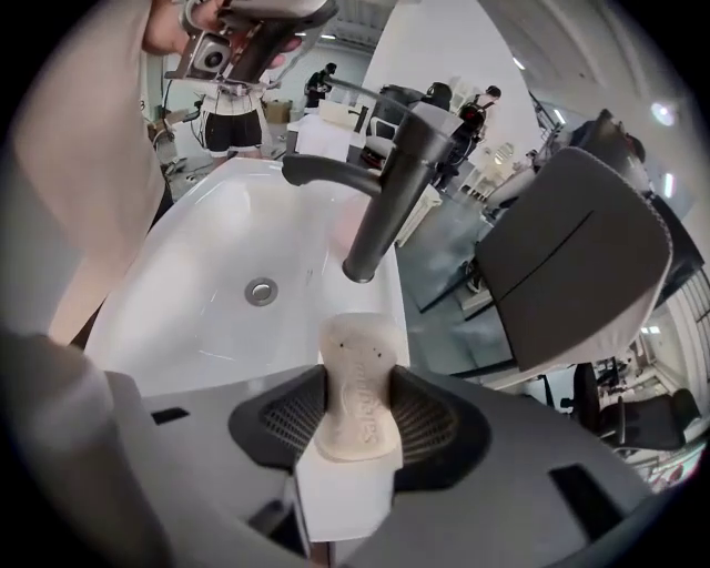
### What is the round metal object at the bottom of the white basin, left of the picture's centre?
A sink drain

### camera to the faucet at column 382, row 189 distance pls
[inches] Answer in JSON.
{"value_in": 5.1}

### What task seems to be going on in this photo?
A gripper is handling a bar of soap beside a sink.

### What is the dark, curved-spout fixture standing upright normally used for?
Dispensing water

